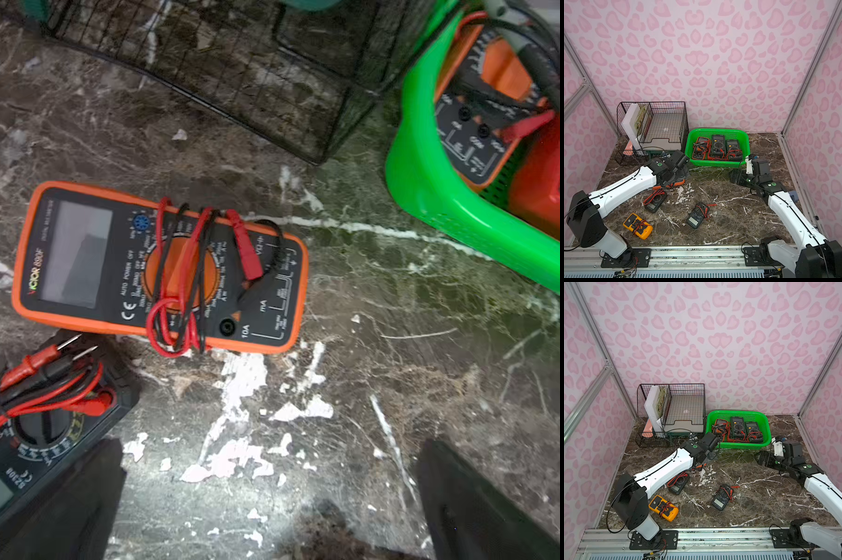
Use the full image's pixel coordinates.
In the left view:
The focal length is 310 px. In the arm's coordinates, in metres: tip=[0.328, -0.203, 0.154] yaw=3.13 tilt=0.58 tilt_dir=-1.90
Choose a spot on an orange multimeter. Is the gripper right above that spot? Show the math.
Orange multimeter: pixel (167, 274)
Going straight down, the gripper lands at: (231, 367)
Offset right in the picture ~ -0.042 m
Offset up in the picture ~ 0.060 m
Picture right, in the arm's axes = (cos(yaw), sin(yaw)) = (cos(3.13), sin(3.13)) = (-1.000, 0.012)
Picture up, in the arm's axes = (-sin(yaw), cos(yaw)) = (-0.012, -1.000)
Move = offset right * picture right + offset up * picture up = -0.042 * (-1.000, 0.012) + 0.060 * (-0.012, -1.000) = (0.041, -0.061) m
Goal = tip + move = (0.328, -0.203) + (0.041, -0.061) = (0.369, -0.264) m
Distance to move = sqrt(0.041**2 + (-0.061)**2) = 0.073 m
Lined up (within 0.02 m)? 0.073 >= 0.02, so no
